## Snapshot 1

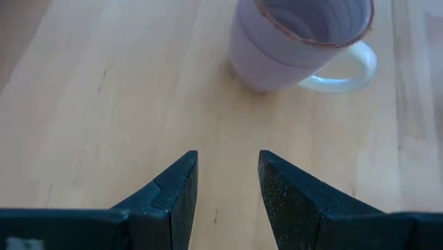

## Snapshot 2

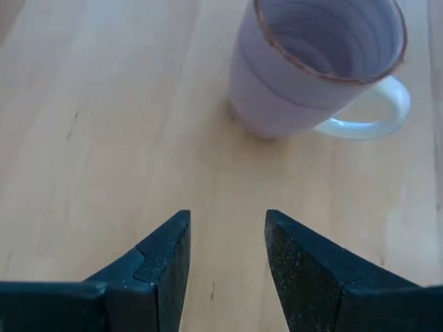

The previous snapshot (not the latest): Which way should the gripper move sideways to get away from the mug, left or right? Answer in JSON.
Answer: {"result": "left"}
